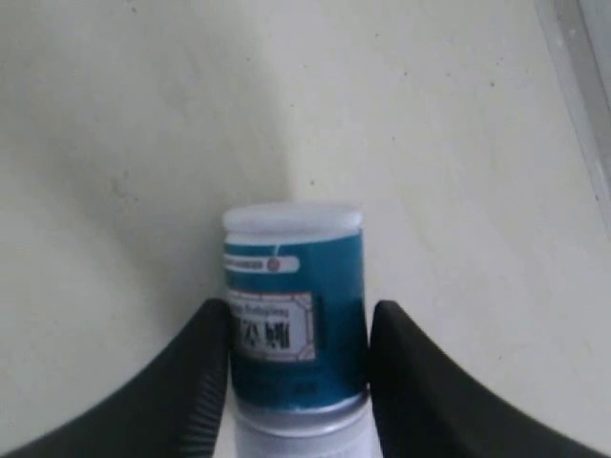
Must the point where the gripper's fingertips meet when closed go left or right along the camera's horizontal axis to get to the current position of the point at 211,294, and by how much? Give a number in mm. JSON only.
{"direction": "left", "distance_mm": 26}

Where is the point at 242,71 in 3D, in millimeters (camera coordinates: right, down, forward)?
(-18, -41, 140)

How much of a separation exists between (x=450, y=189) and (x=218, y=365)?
110 millimetres

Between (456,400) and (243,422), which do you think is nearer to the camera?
(456,400)

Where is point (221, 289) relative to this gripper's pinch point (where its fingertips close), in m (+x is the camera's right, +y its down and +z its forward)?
(-0.024, -0.008, 0.018)

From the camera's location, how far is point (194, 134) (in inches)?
5.31

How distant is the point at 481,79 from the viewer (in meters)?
0.18

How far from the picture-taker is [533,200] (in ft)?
0.61

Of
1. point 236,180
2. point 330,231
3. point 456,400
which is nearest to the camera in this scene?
point 456,400

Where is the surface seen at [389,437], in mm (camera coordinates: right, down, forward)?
(17, 47, 97)

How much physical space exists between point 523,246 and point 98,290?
15.3cm

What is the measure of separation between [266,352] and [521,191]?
0.13 metres

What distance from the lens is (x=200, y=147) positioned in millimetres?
136

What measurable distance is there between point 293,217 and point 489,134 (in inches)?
4.23

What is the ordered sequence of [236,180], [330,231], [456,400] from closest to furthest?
[456,400], [330,231], [236,180]

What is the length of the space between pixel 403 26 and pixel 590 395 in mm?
171

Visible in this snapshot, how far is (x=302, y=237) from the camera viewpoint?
0.332 ft

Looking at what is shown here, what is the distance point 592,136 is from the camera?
197 mm

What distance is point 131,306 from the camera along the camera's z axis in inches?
5.07

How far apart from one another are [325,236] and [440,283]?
8.3 centimetres

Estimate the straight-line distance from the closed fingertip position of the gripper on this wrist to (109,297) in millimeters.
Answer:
53

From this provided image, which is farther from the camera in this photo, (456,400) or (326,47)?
(326,47)

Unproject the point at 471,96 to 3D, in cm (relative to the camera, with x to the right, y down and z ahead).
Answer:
(6.1, -4.1, 17.4)

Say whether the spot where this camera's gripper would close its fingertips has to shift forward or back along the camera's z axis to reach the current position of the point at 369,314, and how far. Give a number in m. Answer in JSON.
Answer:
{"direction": "forward", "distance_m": 0.037}

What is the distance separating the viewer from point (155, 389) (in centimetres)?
7.7

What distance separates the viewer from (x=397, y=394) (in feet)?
0.29

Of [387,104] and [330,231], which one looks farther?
[387,104]
